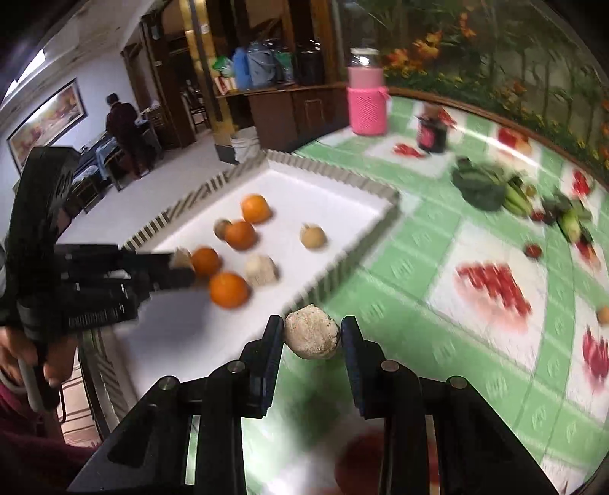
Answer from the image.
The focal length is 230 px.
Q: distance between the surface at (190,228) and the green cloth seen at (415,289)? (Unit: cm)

27.4 cm

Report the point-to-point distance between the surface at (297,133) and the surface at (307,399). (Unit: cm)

152.7 cm

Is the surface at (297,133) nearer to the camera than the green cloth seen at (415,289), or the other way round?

The green cloth seen at (415,289)

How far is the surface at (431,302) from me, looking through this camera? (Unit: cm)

18.1 cm

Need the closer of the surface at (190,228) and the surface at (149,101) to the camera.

The surface at (190,228)

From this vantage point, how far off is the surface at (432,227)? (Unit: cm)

23.5 cm

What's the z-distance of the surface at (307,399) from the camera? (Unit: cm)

14.4 cm

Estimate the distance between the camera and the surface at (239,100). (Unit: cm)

160.2 cm

